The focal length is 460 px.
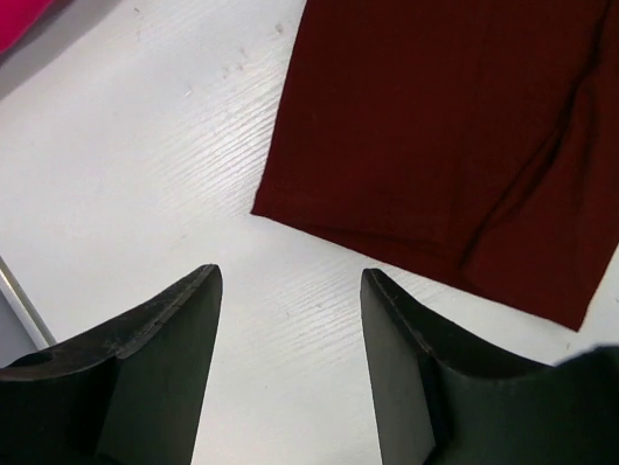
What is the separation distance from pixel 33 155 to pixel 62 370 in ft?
1.094

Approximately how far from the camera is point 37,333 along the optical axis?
1.230 ft

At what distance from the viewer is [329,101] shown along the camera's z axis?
315 millimetres

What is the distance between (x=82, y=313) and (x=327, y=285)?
19.6cm

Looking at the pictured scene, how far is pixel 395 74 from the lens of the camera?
30.9 cm

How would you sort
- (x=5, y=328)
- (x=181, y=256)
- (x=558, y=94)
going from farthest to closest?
(x=5, y=328)
(x=181, y=256)
(x=558, y=94)

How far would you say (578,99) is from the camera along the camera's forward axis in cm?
30.2

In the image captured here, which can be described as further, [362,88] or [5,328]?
[5,328]

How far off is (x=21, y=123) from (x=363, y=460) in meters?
0.371

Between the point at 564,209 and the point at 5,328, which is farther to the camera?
the point at 5,328

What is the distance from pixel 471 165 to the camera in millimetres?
315

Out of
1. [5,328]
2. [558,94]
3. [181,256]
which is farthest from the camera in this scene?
[5,328]

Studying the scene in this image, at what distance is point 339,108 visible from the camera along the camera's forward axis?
316 millimetres

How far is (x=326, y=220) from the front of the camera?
32.9 centimetres

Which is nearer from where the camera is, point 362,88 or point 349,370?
point 362,88

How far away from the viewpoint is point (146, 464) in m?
0.086

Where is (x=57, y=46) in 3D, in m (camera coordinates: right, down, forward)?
(-0.182, -0.135, 0.323)

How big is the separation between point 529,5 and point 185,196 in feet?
0.886

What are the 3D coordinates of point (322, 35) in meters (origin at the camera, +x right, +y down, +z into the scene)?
(0.009, -0.134, 0.308)

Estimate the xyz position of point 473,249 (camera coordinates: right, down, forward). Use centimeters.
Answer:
(11.7, 1.2, 32.5)

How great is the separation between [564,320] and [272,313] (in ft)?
0.699

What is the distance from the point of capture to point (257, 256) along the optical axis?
34.2 centimetres

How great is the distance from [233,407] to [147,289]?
0.380 ft
